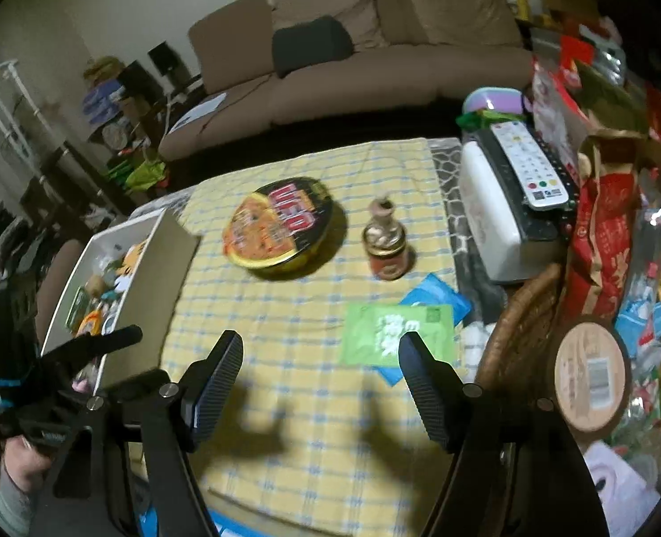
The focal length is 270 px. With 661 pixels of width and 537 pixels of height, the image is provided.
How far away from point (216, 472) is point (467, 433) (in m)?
0.30

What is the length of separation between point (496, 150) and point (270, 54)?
52.40 inches

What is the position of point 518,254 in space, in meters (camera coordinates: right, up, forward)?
(0.184, 0.014, 0.222)

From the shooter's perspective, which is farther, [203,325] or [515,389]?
[203,325]

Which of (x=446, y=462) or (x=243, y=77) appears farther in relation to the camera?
(x=243, y=77)

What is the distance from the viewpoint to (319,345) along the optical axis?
29.1cm

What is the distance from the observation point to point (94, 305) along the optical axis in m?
0.41

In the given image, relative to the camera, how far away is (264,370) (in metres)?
0.29

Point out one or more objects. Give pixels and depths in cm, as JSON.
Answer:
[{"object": "wicker basket", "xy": [521, 325], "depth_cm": 20.7}, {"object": "green packet", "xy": [375, 333], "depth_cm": 28.4}, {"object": "small red-labelled bottle", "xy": [386, 244], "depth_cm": 27.5}, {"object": "white box", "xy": [165, 280], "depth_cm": 38.1}, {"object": "blue packet", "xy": [436, 296], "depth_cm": 28.9}, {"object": "round instant-noodle bowl", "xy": [281, 222], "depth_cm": 36.2}]

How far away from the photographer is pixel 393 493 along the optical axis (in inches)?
7.40

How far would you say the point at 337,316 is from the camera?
0.999 feet

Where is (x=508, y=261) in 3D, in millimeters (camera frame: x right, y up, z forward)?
(181, 7, 236)

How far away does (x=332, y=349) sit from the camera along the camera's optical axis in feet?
0.94

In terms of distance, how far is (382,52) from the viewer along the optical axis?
0.91m

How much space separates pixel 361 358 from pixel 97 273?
0.63 metres

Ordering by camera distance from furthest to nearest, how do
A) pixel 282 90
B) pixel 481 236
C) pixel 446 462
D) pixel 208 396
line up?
pixel 282 90 > pixel 481 236 > pixel 446 462 > pixel 208 396

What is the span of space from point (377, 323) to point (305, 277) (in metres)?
0.11

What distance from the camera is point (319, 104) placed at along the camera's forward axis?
32.79 inches
